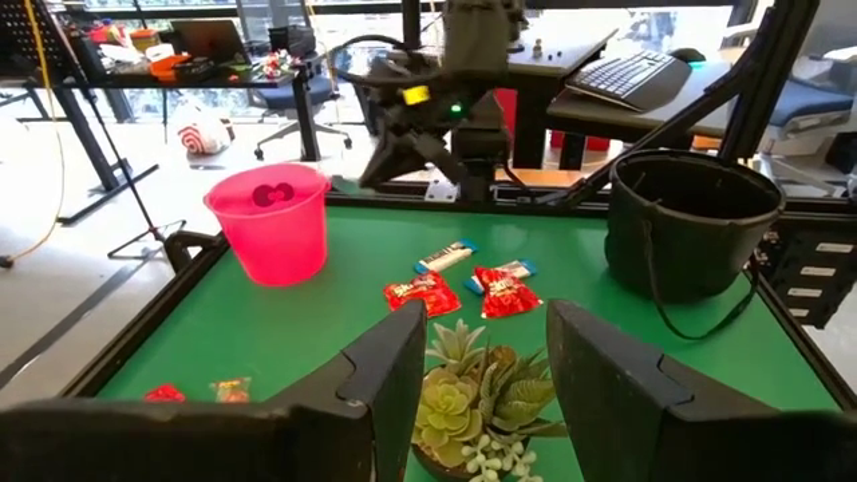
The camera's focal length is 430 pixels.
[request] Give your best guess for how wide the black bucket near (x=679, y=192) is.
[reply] Best guess: 16.7cm.
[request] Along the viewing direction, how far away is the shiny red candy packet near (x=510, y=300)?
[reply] 52.2cm.
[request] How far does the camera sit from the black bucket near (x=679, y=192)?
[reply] I'd estimate 57.2cm.
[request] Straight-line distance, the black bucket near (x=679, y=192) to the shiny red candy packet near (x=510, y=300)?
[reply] Somewhere around 27.6cm.
